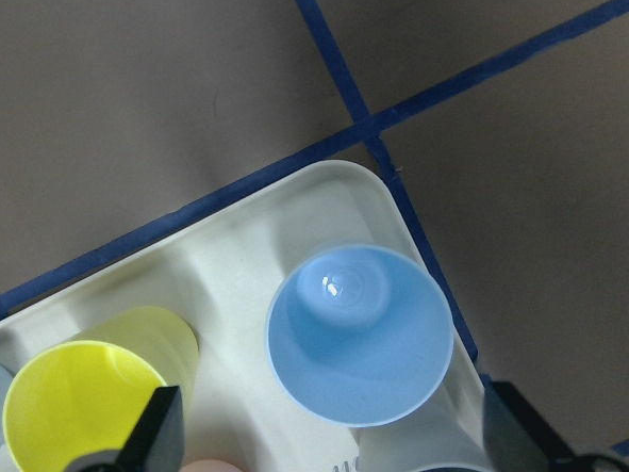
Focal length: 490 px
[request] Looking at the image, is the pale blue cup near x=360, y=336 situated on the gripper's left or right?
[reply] Right.
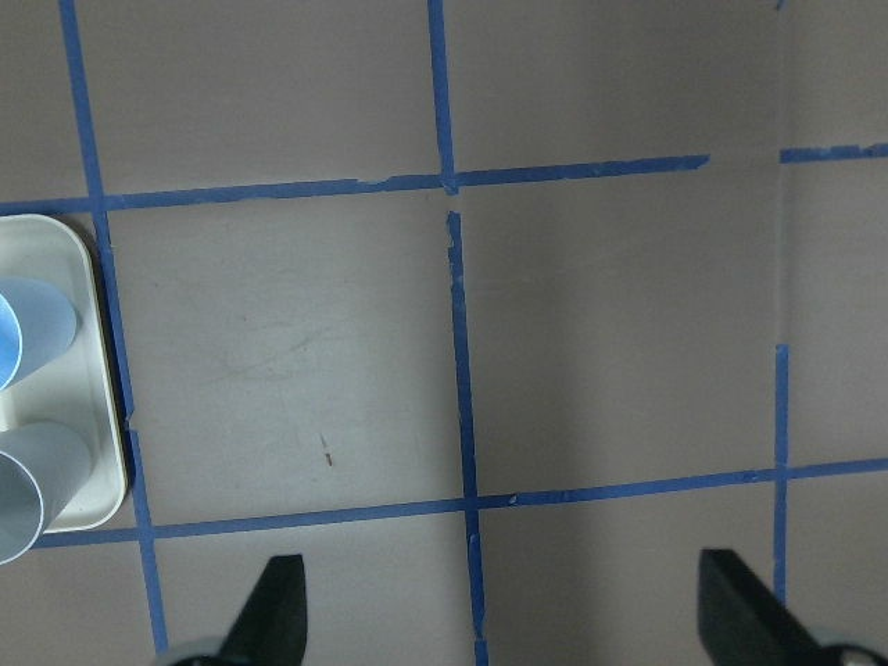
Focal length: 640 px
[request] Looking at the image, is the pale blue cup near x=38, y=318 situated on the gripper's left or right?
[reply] Left.
